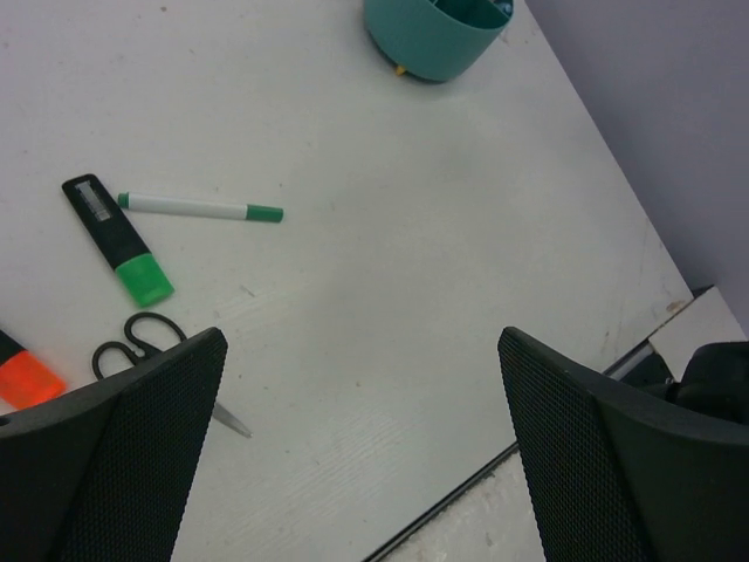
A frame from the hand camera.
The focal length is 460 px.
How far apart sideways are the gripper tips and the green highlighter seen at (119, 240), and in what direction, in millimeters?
172 millimeters to the left
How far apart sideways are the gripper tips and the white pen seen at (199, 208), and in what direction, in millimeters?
133 millimeters to the left
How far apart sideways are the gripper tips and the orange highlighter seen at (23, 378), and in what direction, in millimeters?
202 millimeters to the left
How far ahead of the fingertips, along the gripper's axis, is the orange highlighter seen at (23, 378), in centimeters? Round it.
approx. 6 centimeters
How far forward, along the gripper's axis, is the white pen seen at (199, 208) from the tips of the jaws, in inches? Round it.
approx. 8 inches
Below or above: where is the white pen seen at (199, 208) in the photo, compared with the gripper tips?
above
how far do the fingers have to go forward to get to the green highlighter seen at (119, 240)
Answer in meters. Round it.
approx. 0.15 meters
